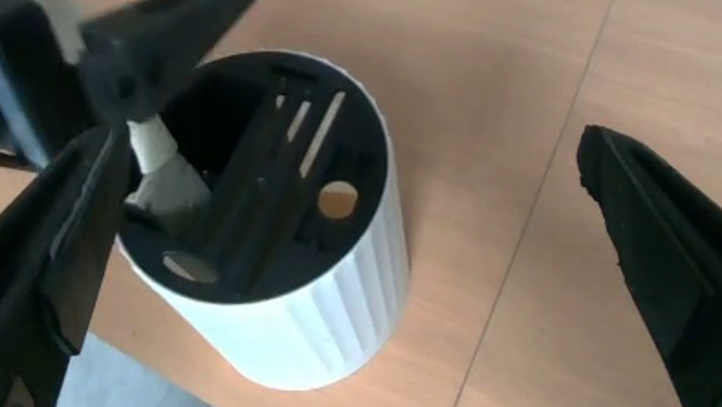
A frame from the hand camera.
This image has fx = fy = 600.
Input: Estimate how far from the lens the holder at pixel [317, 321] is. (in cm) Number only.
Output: 33.5
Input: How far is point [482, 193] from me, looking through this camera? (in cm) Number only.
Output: 51.9
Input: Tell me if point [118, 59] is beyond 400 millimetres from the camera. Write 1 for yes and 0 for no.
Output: 0
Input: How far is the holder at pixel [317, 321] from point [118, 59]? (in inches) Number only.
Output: 7.1
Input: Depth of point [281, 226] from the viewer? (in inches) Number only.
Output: 11.9
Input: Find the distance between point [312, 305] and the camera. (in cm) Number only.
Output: 31.2
